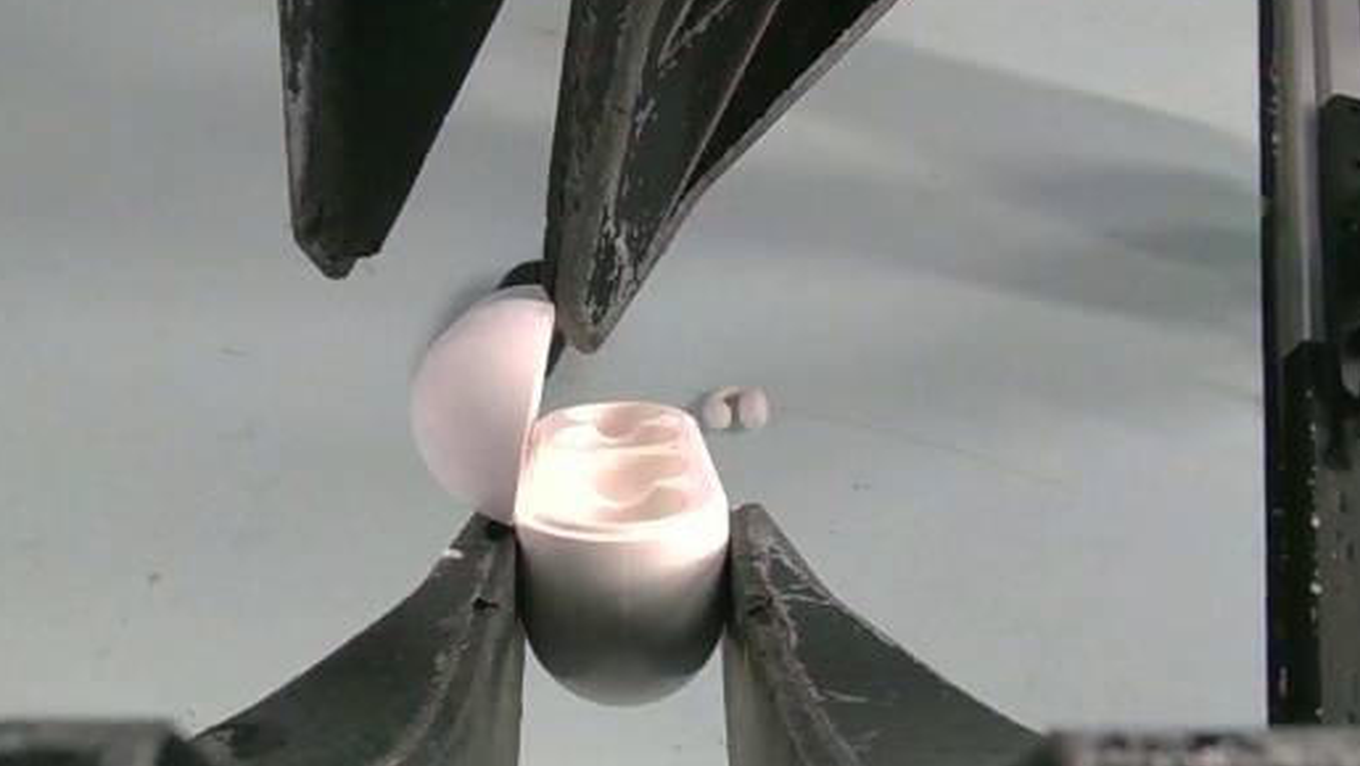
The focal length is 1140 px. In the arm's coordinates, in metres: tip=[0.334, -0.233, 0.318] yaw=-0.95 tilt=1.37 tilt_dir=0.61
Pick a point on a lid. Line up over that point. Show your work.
Lid: at (479, 384)
Where the gripper would land: (635, 532)
Offset right in the picture ≈ -0.018 m
Offset up in the picture ≈ 0.006 m
Picture right, in the arm's axes = (cos(yaw), sin(yaw)) = (cos(-0.95), sin(-0.95)) = (0.582, -0.813)
Picture up, in the arm's axes = (-sin(yaw), cos(yaw)) = (0.813, 0.582)
Move = offset right * picture right + offset up * picture up = -0.018 * (0.582, -0.813) + 0.006 * (0.813, 0.582) = (-0.006, 0.018) m
Target = tip + move = (0.334, -0.233) + (-0.006, 0.018) = (0.328, -0.215) m
Length of the move = sqrt((-0.006)^2 + 0.018^2) = 0.019 m
Lined up to begin with (within 0.02 m)? 0.019 < 0.02, so yes
